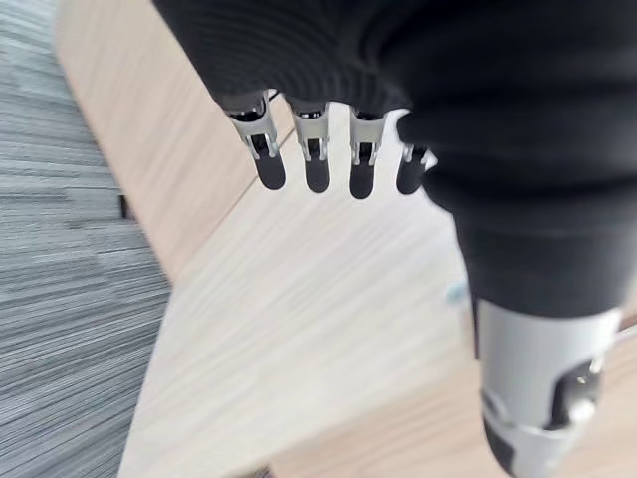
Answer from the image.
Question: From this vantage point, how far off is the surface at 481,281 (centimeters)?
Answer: roughly 7 centimeters

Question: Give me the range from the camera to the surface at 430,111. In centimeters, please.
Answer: roughly 6 centimeters

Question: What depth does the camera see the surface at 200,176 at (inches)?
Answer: roughly 25 inches

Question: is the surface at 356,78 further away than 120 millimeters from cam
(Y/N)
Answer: N

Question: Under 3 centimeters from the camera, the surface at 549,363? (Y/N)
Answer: N

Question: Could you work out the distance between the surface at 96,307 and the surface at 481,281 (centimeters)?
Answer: roughly 90 centimeters

